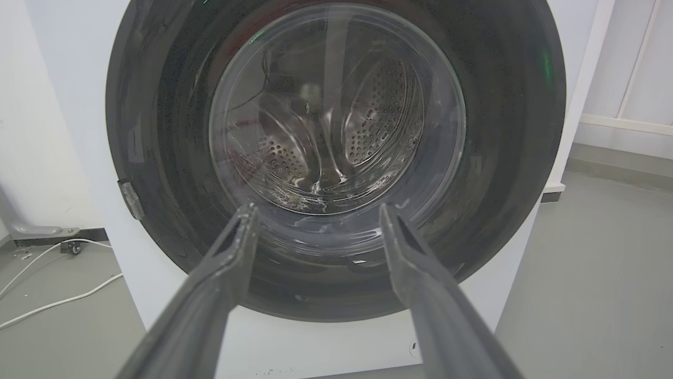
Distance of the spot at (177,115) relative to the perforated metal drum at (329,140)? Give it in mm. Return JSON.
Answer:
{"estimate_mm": 200}
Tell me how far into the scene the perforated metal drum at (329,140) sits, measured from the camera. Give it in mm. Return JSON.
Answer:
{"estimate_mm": 443}
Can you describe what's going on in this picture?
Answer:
A gripper with two dark fingers is pointed at the front of a white washing machine with a big, dark-rimmed round door. A metal drum shows through the glass, and nothing is held between the fingers. The machine stands on a grey floor, with a cable lying off to the left.
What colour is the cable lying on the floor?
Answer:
The cable is white.
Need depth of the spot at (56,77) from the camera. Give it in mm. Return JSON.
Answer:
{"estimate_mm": 302}
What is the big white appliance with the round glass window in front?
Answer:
A front-loading washing machine.
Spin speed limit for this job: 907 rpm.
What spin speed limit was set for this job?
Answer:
The spin speed limit is 907 rpm.
